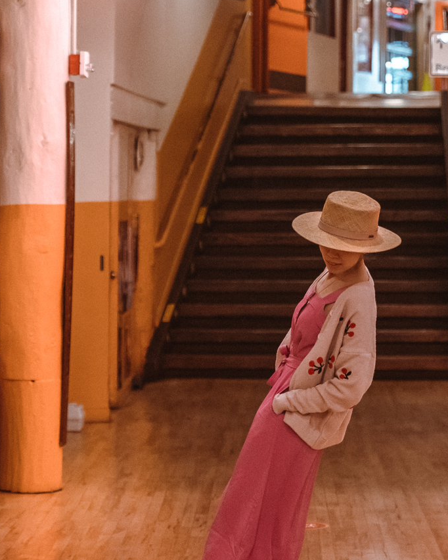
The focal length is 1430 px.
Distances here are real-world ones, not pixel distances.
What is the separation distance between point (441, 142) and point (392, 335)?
144 inches

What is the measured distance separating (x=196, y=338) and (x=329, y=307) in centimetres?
825

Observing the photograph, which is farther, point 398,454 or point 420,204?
point 420,204

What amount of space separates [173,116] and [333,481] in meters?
5.96

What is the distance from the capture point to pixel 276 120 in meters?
16.1

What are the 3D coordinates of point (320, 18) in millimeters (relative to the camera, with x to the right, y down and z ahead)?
(1460, -3982, 21554)

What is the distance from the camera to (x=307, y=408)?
4.40 meters

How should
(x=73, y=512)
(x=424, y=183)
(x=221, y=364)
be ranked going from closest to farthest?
(x=73, y=512), (x=221, y=364), (x=424, y=183)

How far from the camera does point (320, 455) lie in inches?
181

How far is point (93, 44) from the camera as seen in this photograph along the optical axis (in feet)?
34.2

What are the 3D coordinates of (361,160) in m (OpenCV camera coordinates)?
(1.46, -1.27, 15.14)

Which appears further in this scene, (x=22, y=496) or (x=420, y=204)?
(x=420, y=204)

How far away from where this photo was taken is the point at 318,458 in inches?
177

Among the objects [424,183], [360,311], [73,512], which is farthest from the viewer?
[424,183]

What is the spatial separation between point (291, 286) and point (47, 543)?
21.9ft

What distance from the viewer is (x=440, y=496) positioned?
304 inches

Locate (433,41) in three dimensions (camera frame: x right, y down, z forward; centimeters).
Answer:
(173, -196, 1163)

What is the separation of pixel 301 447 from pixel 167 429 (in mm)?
5432

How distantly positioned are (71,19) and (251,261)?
557 centimetres

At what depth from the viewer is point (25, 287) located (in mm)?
8011

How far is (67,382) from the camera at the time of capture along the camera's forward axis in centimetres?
833

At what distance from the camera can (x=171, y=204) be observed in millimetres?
13424

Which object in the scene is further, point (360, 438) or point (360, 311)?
point (360, 438)
